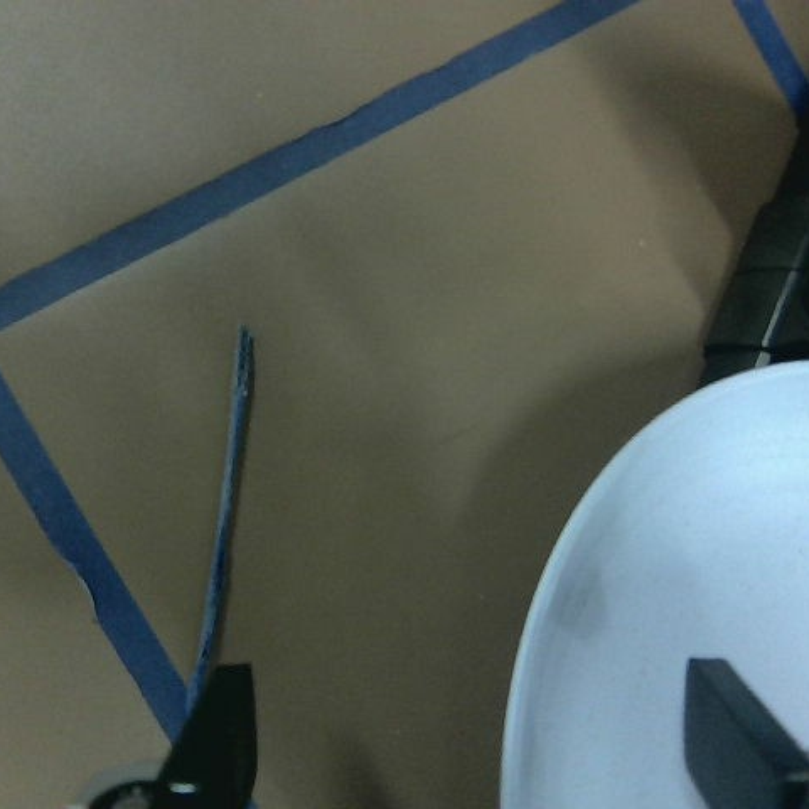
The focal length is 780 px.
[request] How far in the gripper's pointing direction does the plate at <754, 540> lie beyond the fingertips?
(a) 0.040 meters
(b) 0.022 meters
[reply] (a)
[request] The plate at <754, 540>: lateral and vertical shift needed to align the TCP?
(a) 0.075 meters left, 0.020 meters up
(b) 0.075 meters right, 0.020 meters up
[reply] (b)
